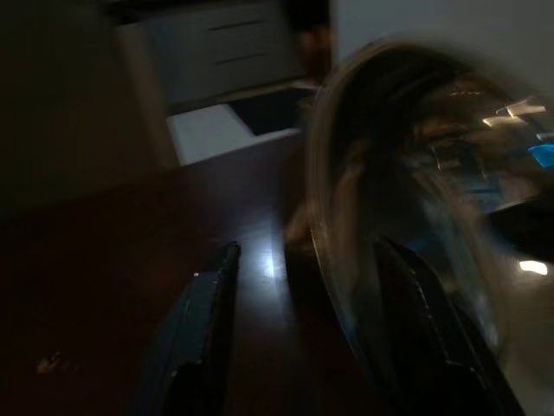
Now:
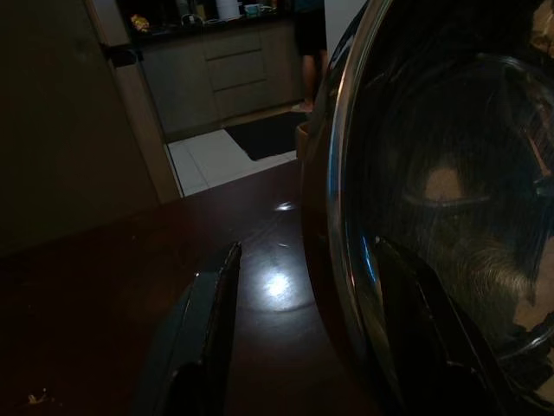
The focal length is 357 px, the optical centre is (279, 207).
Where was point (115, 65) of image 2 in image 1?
[114, 23]
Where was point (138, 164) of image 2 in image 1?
[141, 132]
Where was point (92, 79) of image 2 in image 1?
[92, 39]
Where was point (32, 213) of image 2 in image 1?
[31, 180]
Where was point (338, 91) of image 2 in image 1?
moved
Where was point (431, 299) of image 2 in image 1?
on the gripper
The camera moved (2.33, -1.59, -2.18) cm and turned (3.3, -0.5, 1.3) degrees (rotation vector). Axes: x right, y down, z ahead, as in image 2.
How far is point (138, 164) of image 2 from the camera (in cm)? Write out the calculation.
Same point in image 1: (141, 132)
Lens distortion: small
With the camera's turn undone = (141, 132) rotated by (-3.3, 0.5, -1.3) degrees = (145, 157)
Parallax in x = 145 - 138 = 7 px, too small to triangulate
Depth ≈ 92.2 cm
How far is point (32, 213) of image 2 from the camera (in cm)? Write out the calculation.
Same point in image 1: (31, 180)
Lens distortion: small
With the camera's turn undone = (31, 180) rotated by (-3.3, 0.5, -1.3) degrees = (36, 206)
Parallax in y = 206 - 213 = -7 px, too small to triangulate
Depth ≈ 86.6 cm
